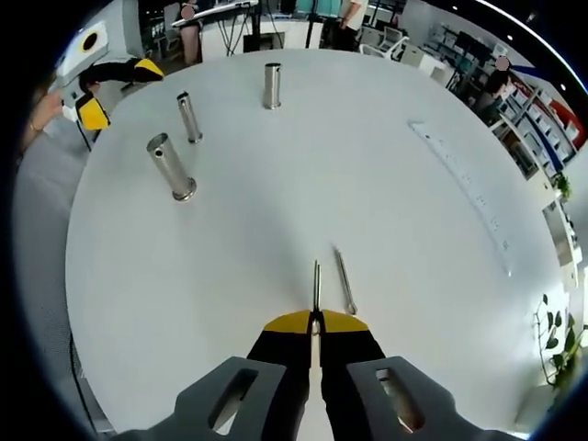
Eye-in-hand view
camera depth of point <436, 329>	12.9 centimetres
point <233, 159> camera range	18.1 centimetres
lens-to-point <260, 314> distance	12.5 centimetres
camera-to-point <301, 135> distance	20.8 centimetres
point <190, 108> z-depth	15.0 centimetres
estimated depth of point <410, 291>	14.4 centimetres
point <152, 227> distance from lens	13.9 centimetres
